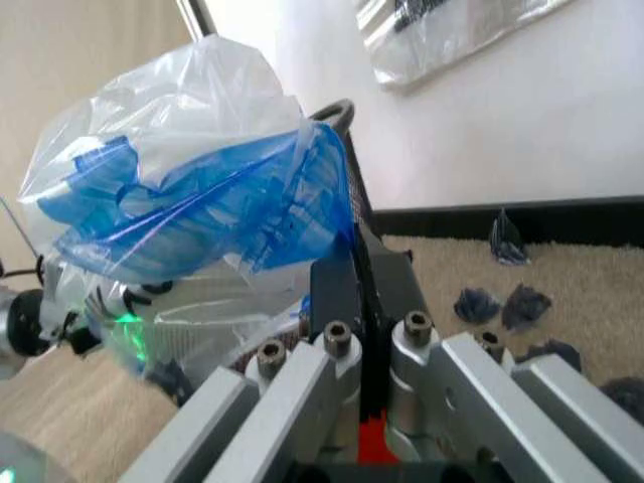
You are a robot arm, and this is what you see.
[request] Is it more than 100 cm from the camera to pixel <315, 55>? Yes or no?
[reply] no
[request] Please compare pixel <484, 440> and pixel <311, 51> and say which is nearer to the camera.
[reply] pixel <484, 440>
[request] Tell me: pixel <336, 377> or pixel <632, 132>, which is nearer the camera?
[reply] pixel <336, 377>
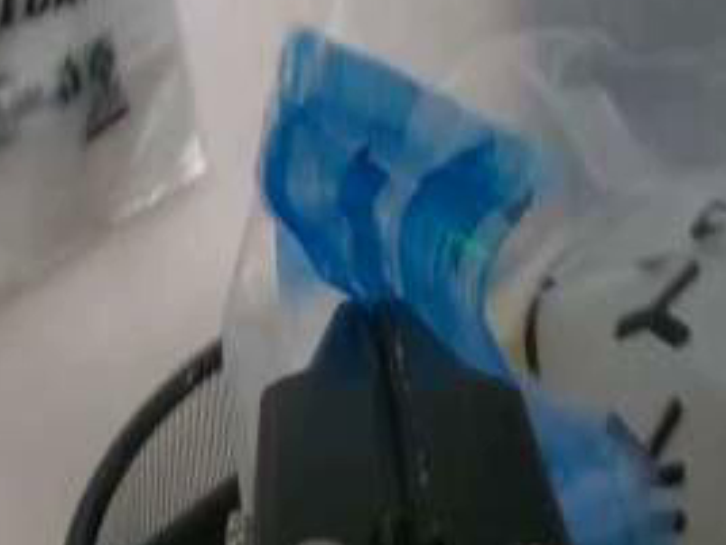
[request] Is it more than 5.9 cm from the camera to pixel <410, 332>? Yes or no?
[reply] yes
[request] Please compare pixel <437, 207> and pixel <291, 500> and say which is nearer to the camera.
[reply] pixel <291, 500>
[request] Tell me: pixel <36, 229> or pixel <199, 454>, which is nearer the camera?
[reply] pixel <36, 229>
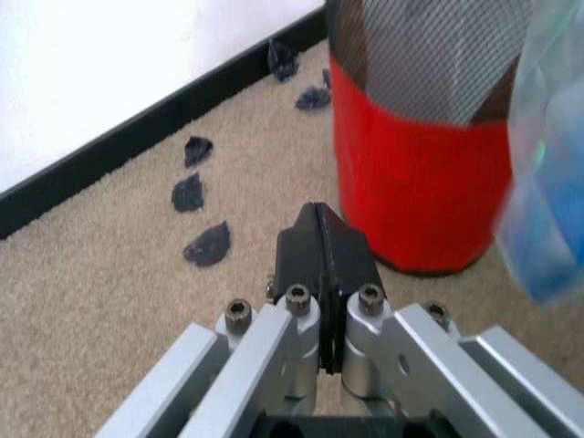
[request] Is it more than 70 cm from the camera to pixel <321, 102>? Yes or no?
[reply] no
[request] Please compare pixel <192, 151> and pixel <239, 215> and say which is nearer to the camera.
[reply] pixel <239, 215>
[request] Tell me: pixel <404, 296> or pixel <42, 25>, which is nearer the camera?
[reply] pixel <404, 296>
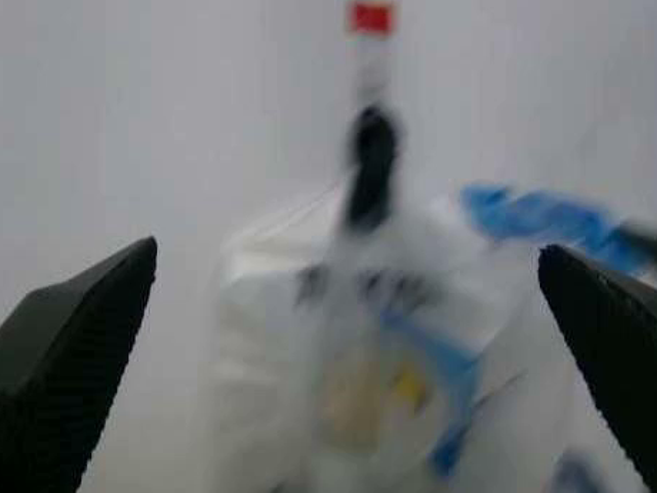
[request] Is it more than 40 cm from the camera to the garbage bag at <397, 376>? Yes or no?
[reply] yes
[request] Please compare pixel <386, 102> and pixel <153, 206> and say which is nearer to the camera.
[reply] pixel <153, 206>
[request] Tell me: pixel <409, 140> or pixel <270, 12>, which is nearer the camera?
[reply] pixel <270, 12>
